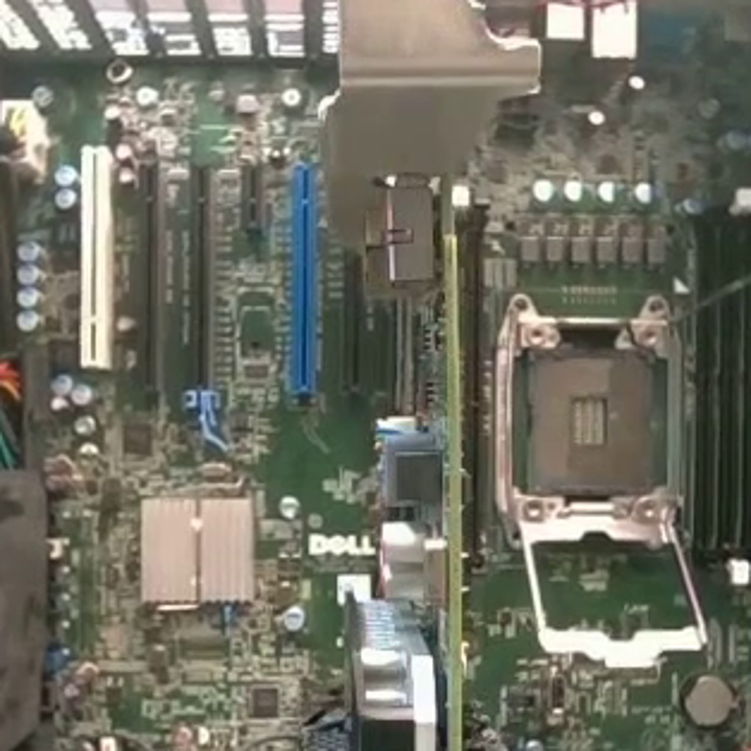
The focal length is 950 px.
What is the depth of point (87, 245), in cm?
36.3
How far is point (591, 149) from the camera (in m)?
0.383
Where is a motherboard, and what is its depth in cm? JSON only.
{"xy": [237, 388], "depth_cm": 38.0}
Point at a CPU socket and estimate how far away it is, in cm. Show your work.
Pixel: (587, 386)
Opposite edges: (495, 489), (679, 473)
Apparent size = sqrt((679 - 495)**2 + (489 - 473)**2) = 185 px
Actual size ~ 7.7 cm
Distance = focal length * actual size / apparent size = 950 * 7.7 / 185 = 39.5 cm
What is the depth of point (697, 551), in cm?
38.4
